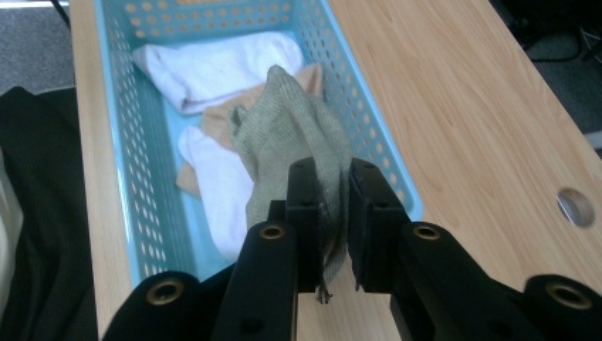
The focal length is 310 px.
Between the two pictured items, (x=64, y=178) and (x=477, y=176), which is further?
(x=477, y=176)

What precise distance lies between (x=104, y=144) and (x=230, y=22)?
0.630 feet

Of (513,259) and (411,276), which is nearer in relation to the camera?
(411,276)

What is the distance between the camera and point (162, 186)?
0.290 m

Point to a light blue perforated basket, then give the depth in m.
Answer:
[121,128], 0.229 m

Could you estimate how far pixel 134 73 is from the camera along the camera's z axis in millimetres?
317

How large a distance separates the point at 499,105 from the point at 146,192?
1.447 ft

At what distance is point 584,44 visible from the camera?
1.538 meters

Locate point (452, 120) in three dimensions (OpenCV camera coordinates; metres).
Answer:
(0.192, -0.063, 0.390)

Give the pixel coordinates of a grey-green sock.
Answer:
(291, 132)

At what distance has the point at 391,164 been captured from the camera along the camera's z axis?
26.1cm

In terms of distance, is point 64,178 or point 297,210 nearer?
point 297,210

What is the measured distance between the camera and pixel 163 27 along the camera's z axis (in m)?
0.334

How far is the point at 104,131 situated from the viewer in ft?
0.999

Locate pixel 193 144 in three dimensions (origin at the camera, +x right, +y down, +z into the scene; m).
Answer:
(-0.103, -0.025, 0.298)

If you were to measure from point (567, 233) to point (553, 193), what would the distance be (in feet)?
0.159

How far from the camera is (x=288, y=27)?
38.7cm

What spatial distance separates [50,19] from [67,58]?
17.4cm

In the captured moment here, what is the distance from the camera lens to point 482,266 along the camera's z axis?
0.322 m
